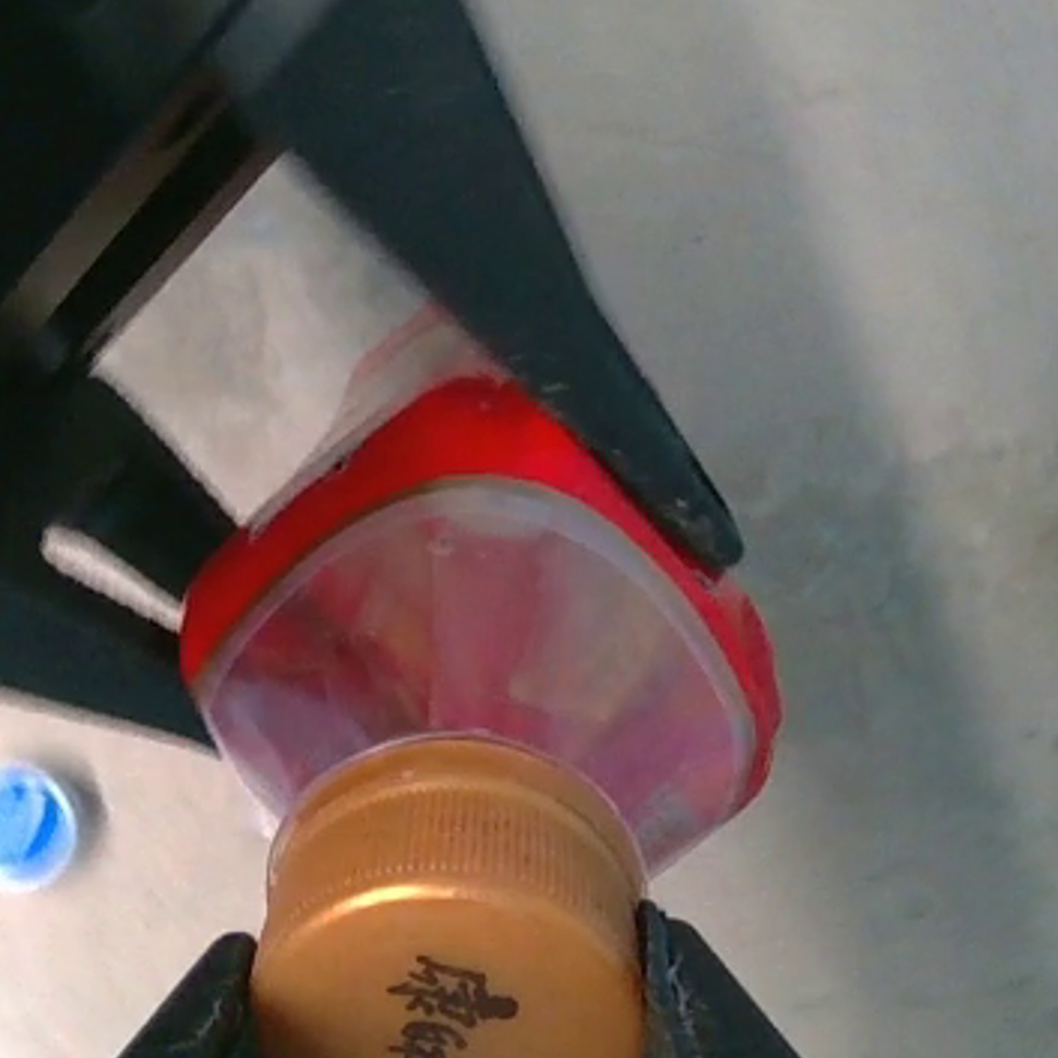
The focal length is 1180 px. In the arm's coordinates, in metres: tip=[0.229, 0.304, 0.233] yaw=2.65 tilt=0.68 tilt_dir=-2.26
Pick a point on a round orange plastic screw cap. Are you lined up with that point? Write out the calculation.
Round orange plastic screw cap: at (457, 999)
Going straight down, the gripper lands at: (456, 986)
Error right in the image ≈ -0.003 m
Error up in the image ≈ 0.001 m
Image right, in the arm's axes = (cos(yaw), sin(yaw)) = (cos(2.65), sin(2.65)) = (-0.882, 0.472)
Image up, in the arm's axes = (-sin(yaw), cos(yaw)) = (-0.472, -0.882)
Move = error right × image right + error up × image up = -0.003 × (-0.882, 0.472) + 0.001 × (-0.472, -0.882) = (0.002, -0.002) m
Target = tip + move = (0.229, 0.304) + (0.002, -0.002) = (0.231, 0.302) m
Distance to move = √(0.002² + (-0.002)²) = 0.003 m
Lined up (within 0.02 m)? 0.003 < 0.02, so yes
